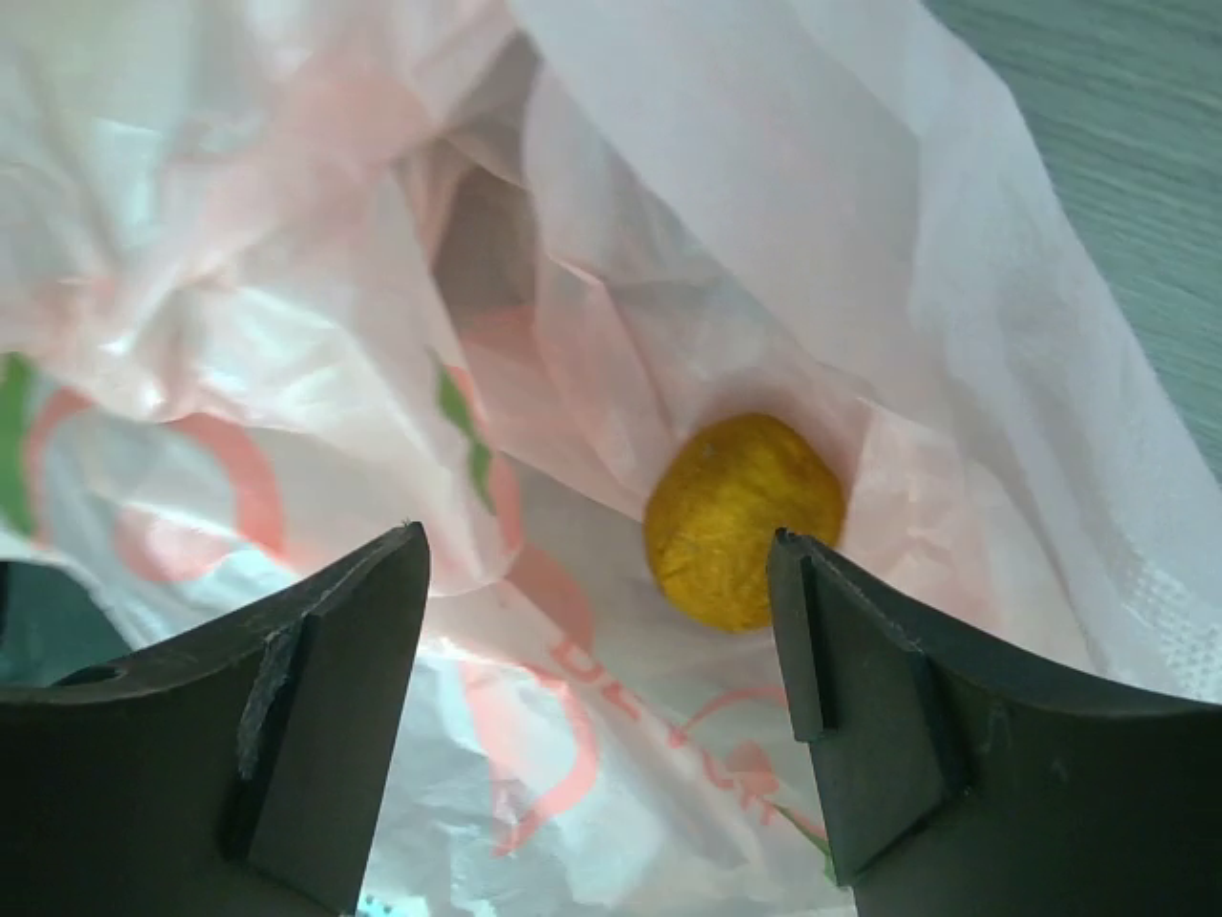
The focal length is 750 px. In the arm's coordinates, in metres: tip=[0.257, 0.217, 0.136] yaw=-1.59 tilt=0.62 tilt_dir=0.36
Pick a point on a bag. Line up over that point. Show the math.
Bag: at (354, 268)
Spot straight below the gripper: (680, 430)
Error right in the image ≈ -0.057 m
Error up in the image ≈ 0.053 m
Image right, in the arm's axes = (cos(yaw), sin(yaw)) = (cos(-1.59), sin(-1.59)) = (-0.019, -1.000)
Image up, in the arm's axes = (-sin(yaw), cos(yaw)) = (1.000, -0.019)
Move = error right * image right + error up * image up = -0.057 * (-0.019, -1.000) + 0.053 * (1.000, -0.019) = (0.054, 0.056) m
Goal = tip + move = (0.257, 0.217) + (0.054, 0.056) = (0.311, 0.273) m
Distance to move = sqrt(0.054^2 + 0.056^2) = 0.078 m
Lined up already (within 0.02 m)? 0.078 >= 0.02, so no
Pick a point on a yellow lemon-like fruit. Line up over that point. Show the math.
Yellow lemon-like fruit: at (749, 478)
Spot straight below the gripper: (680, 430)
Error right in the image ≈ 0.024 m
Error up in the image ≈ -0.007 m
Image right, in the arm's axes = (cos(yaw), sin(yaw)) = (cos(-1.59), sin(-1.59)) = (-0.019, -1.000)
Image up, in the arm's axes = (-sin(yaw), cos(yaw)) = (1.000, -0.019)
Move = error right * image right + error up * image up = 0.024 * (-0.019, -1.000) + (-0.007) * (1.000, -0.019) = (-0.007, -0.024) m
Goal = tip + move = (0.257, 0.217) + (-0.007, -0.024) = (0.250, 0.193) m
Distance to move = sqrt((-0.007)^2 + (-0.024)^2) = 0.025 m
Lined up already (within 0.02 m)? 0.025 >= 0.02, so no
